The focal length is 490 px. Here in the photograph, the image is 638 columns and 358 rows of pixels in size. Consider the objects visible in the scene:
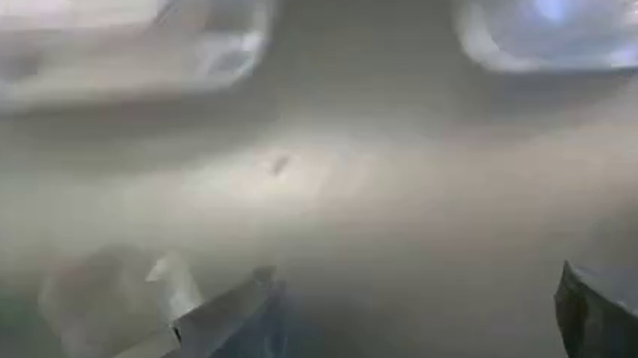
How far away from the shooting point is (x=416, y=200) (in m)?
0.264

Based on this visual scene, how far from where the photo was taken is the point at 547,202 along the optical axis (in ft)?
0.886

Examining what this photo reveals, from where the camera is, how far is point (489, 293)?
0.843 feet

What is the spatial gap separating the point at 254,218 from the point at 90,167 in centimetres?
8.3

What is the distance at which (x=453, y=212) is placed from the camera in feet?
0.866

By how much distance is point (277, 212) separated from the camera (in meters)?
0.256

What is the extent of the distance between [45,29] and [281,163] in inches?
5.17

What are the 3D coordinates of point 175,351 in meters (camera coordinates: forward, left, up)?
(0.068, 0.019, -0.024)

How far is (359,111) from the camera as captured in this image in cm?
27.1

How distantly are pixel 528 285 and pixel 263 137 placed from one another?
168 mm

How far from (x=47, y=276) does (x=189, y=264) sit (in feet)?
0.210

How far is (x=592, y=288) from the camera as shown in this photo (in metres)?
0.083

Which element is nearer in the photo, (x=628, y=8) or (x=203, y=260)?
(x=203, y=260)

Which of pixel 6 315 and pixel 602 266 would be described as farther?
pixel 602 266

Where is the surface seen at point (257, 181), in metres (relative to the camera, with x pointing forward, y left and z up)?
(0.258, 0.031, -0.002)

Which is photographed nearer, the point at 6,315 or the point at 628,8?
the point at 6,315

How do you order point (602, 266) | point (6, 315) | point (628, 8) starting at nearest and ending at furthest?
point (6, 315), point (602, 266), point (628, 8)

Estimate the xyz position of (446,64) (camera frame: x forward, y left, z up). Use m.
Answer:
(0.281, -0.075, 0.067)

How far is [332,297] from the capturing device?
25.0 cm

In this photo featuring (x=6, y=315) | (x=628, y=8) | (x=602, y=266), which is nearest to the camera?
(x=6, y=315)

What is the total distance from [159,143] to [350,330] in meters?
0.137

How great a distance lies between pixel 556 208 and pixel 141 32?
248mm

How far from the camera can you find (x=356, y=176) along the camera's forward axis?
263 millimetres
